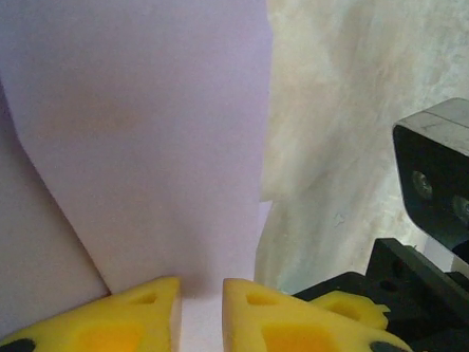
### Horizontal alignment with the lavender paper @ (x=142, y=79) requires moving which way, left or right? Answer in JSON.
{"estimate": "left"}

